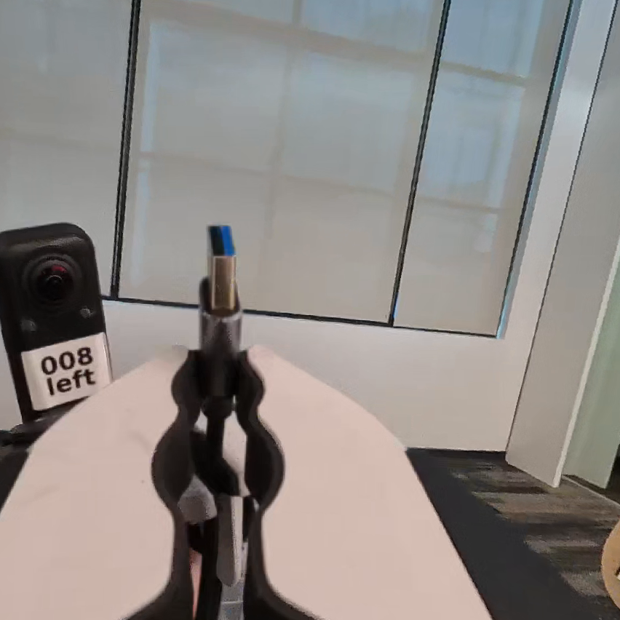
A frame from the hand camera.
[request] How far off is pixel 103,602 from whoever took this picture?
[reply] 0.06m.
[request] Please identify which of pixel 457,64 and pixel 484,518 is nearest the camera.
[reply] Pixel 484,518.
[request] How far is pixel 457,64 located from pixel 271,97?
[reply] 1.02m.
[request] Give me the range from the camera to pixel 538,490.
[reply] 3.32m.
